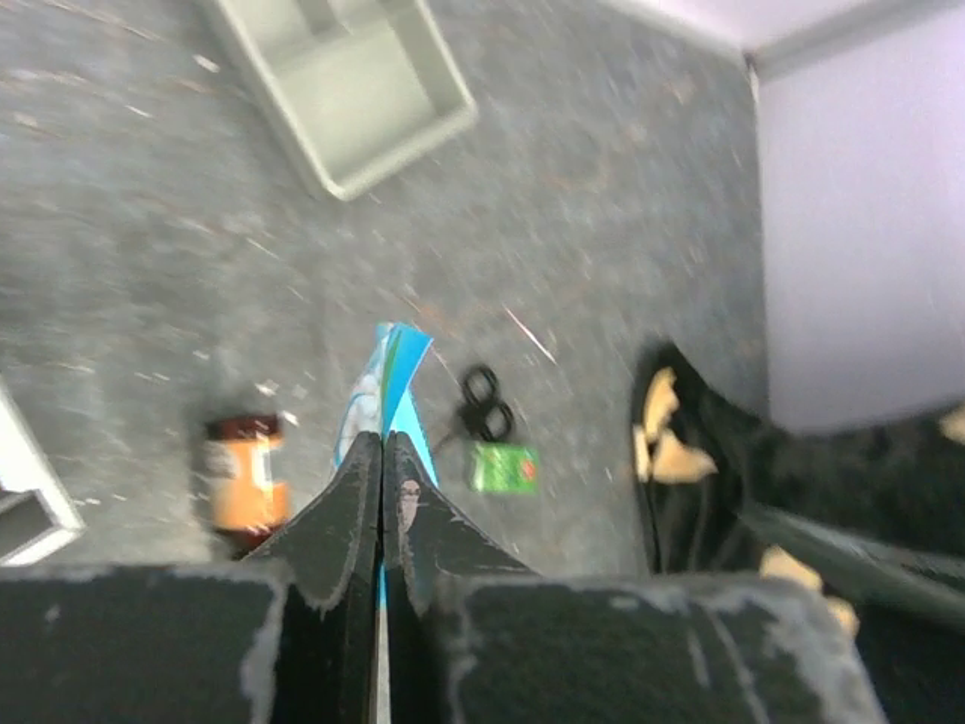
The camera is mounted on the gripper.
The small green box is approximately 4 cm in width.
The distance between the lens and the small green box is 49 cm.
